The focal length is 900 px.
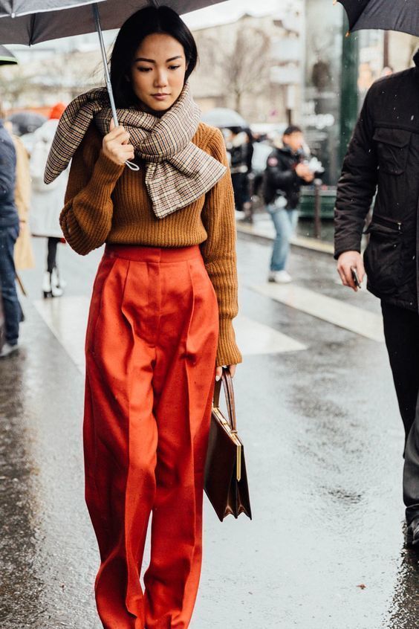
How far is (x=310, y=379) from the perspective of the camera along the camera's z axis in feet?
22.0

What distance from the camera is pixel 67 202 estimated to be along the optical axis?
294 centimetres

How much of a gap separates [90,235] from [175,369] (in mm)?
517

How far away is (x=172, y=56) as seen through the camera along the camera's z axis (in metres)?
2.85

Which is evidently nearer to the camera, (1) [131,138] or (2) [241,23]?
(1) [131,138]

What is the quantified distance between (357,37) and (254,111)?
4780 cm

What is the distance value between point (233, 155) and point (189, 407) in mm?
16755

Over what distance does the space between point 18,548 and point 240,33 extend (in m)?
42.7

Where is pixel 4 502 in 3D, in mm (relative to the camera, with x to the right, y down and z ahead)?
(-1032, 946, 4512)

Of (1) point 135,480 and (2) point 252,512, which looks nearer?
(1) point 135,480

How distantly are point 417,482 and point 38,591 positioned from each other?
5.45 feet

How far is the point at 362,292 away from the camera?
33.6 ft

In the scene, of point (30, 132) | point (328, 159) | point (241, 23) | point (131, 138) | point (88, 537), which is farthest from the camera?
point (241, 23)

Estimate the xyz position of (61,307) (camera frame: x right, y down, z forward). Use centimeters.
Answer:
(-156, -7, 945)

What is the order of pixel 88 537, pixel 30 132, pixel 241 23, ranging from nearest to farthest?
pixel 88 537
pixel 30 132
pixel 241 23

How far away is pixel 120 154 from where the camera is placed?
2691 mm

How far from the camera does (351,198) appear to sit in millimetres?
4090

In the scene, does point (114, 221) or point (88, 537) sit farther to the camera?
point (88, 537)

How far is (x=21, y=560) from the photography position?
3846 millimetres

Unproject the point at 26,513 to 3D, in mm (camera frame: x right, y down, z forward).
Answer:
(-893, 969, 4379)

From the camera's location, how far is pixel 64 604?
3.47 meters

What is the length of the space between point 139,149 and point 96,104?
0.23 m

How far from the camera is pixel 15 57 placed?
205 inches
